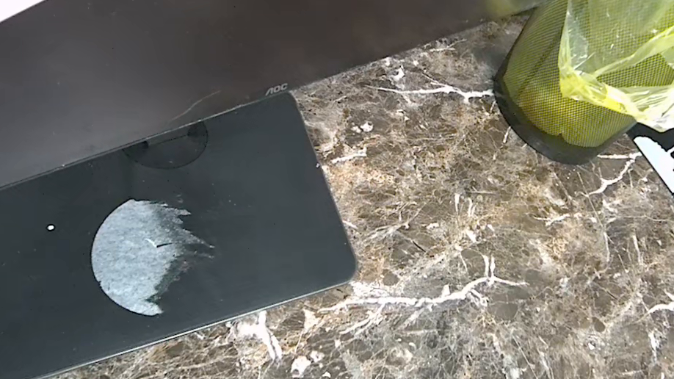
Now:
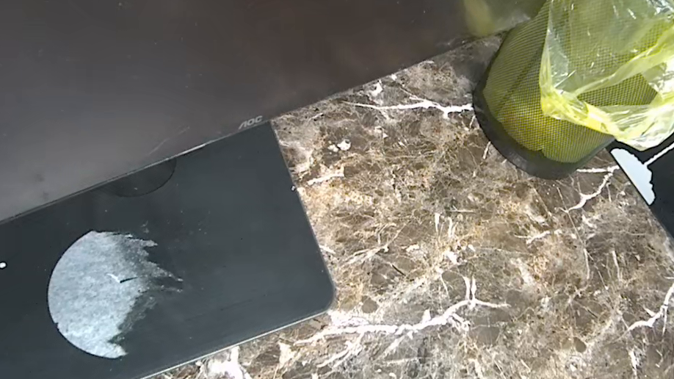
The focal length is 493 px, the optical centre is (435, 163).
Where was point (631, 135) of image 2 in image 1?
[651, 116]
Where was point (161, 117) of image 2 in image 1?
[195, 78]
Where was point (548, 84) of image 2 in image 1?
[567, 65]
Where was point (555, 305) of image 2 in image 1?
[574, 285]
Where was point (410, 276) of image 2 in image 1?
[430, 252]
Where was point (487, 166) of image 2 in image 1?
[507, 150]
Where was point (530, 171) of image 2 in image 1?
[550, 156]
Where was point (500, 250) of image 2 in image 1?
[519, 231]
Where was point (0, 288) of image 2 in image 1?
[49, 247]
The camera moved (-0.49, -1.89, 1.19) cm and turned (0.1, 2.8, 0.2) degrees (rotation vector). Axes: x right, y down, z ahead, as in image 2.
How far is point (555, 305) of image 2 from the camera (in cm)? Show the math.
Match in image 1: (574, 285)
Lens distortion: small, but non-square pixels can throw off triangulation
Estimated depth ≈ 55.5 cm
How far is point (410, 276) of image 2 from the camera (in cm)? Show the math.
Match in image 1: (430, 252)
Lens distortion: small, but non-square pixels can throw off triangulation
Estimated depth ≈ 48.7 cm
